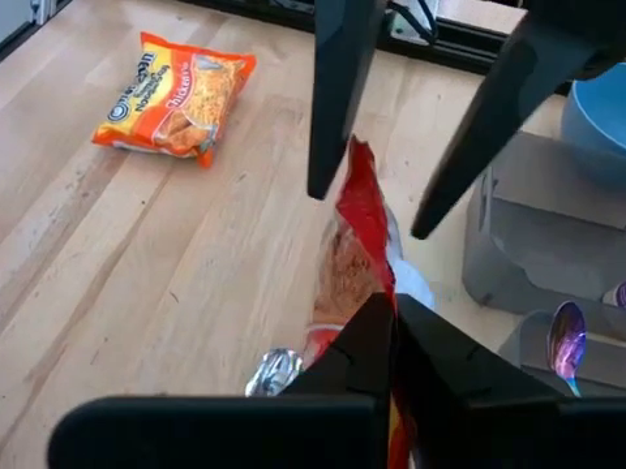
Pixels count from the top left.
The z-distance from the camera to the point at (592, 104) is 437 mm.
The camera sees the point at (25, 44) at a depth of 491 mm.
Of the point at (217, 219) and the point at (300, 51), the one sitting further away is the point at (300, 51).
Comparing the point at (579, 280) and the point at (428, 156), the smaller distance from the camera belongs to the point at (579, 280).
The point at (517, 197) has a depth from the camera of 400 mm.
From the point at (25, 44) to the point at (428, 156) it is 461 mm.
The straight-line distance between the point at (517, 197) and the point at (300, 51) is 310 mm.
